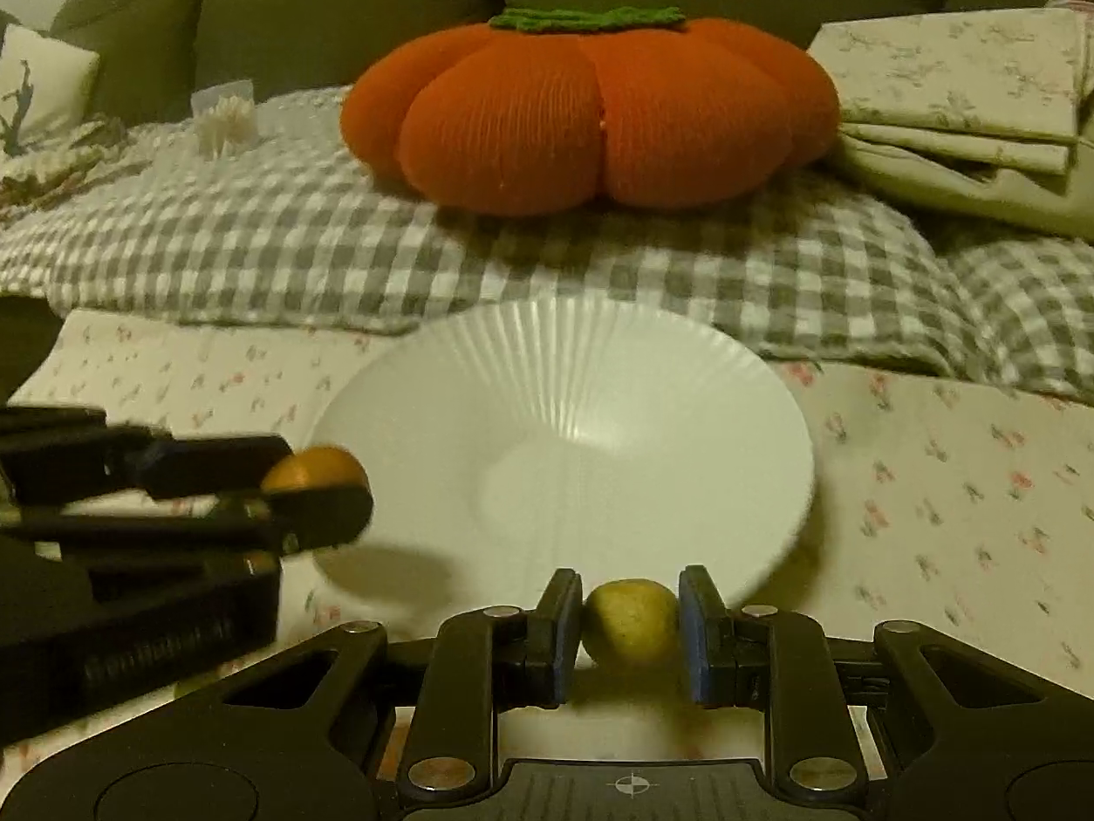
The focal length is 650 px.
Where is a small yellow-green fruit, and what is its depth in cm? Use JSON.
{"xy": [631, 617], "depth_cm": 12.8}
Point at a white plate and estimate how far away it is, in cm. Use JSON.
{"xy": [524, 440], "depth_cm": 31.5}
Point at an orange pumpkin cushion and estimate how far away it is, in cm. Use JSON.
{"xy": [665, 117], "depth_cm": 33.7}
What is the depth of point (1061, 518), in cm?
27.4
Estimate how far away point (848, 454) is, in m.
0.318
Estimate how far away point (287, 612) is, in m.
0.238
